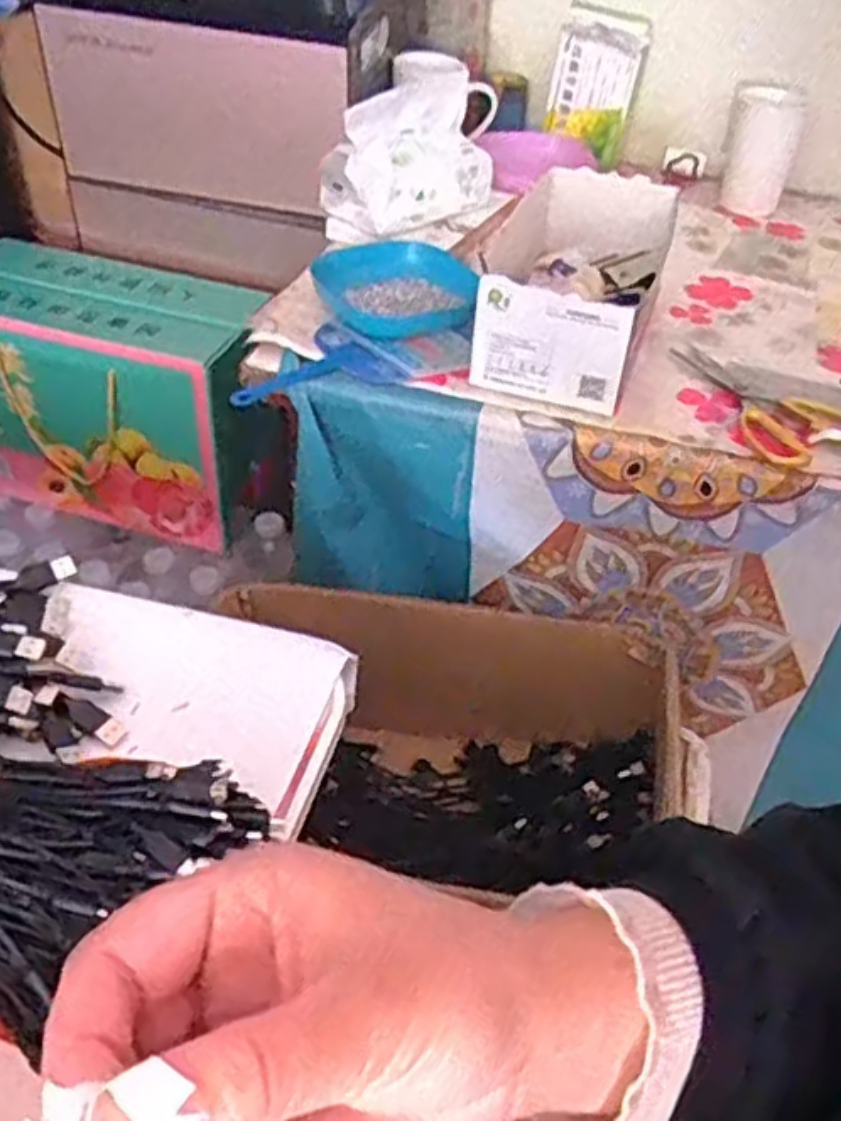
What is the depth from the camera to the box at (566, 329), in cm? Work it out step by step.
Edges: (593, 172), (539, 403)
Real span parallel to the image plane ≈ 20.7 cm
Span in the image = √((593 − 539)² + (403 − 172)²) = 237 px
Focal length ≈ 970 px
Distance from the camera = focal length × real span ÷ span in the image = 970 × 20.7 ÷ 237 = 84.7 cm
